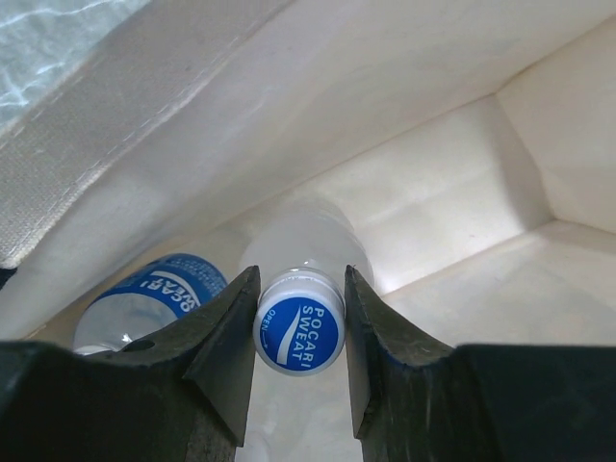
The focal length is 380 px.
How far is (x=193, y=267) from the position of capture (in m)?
0.224

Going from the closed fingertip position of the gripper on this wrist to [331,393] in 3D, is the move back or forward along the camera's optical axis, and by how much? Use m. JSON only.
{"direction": "forward", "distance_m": 0.117}

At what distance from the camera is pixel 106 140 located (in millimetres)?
90

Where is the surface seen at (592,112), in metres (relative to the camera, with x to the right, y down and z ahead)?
(0.138, -0.058, 0.186)

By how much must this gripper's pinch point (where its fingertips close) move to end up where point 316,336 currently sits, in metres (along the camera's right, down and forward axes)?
(0.006, 0.015, -0.032)

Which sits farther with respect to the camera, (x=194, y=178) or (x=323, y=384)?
(x=323, y=384)

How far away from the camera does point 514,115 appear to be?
0.271 meters

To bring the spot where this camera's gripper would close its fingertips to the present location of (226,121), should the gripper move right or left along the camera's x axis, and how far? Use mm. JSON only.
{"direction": "left", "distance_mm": 22}

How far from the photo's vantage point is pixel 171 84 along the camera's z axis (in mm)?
88

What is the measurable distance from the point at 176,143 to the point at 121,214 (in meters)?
0.030

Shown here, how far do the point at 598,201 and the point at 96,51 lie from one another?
0.253 metres

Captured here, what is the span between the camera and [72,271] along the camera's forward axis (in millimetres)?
122

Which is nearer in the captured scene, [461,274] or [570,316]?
[570,316]

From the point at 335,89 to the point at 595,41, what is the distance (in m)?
0.125

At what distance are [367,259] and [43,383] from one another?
0.302 m

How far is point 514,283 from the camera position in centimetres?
26.4

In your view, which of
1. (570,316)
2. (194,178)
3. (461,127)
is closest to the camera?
(194,178)

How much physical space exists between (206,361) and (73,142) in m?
0.058

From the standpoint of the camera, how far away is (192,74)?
0.290ft

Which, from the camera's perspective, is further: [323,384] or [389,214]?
[389,214]

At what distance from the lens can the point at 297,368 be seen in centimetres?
11.8

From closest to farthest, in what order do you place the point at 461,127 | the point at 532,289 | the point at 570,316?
the point at 570,316
the point at 532,289
the point at 461,127

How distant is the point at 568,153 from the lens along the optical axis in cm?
21.6

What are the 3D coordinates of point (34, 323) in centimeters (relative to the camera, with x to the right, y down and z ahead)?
(-10.2, 3.4, 13.5)

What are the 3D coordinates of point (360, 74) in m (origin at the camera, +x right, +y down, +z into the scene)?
(0.019, -0.065, 0.160)

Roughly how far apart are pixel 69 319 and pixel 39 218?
0.117m

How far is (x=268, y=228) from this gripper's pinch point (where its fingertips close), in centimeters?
18.5
